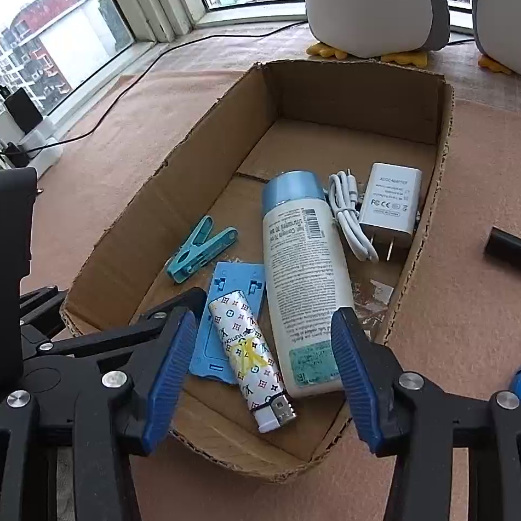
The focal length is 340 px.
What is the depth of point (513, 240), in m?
0.169
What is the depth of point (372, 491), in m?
0.128
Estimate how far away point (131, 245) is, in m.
0.217
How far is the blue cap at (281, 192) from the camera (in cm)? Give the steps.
True size ≈ 4.0 cm
Edge pixels: (262, 198), (318, 182)
Size in the image = sqrt((318 - 262)^2 + (198 - 182)^2) = 58 px
Depth = focal length * true size / size in the image = 340 * 4.0 / 58 = 23.4 cm
